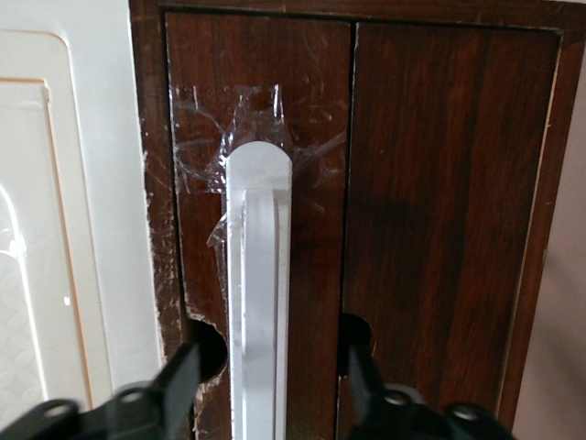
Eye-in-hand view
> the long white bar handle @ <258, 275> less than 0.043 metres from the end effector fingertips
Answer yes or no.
Yes.
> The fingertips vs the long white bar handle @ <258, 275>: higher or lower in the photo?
Lower.
